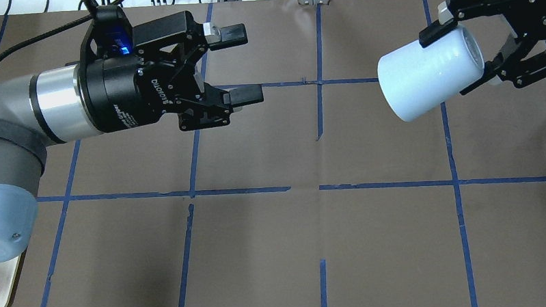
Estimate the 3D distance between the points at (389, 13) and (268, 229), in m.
0.556
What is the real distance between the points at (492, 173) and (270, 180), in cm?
41.0
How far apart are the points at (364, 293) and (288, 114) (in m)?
0.385
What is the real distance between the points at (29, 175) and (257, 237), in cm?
44.3
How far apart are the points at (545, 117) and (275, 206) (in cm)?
54.6
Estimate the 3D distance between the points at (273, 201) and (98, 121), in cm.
42.4
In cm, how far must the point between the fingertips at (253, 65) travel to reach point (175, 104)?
9.4
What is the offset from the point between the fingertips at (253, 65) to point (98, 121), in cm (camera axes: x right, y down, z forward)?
-15.7, 6.3, -2.2
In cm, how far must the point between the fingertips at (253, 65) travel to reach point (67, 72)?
18.6
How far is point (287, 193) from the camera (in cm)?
88.1
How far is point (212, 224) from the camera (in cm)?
86.5
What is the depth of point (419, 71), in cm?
44.9
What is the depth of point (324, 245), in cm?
83.6
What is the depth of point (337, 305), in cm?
79.4
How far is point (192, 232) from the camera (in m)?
0.862
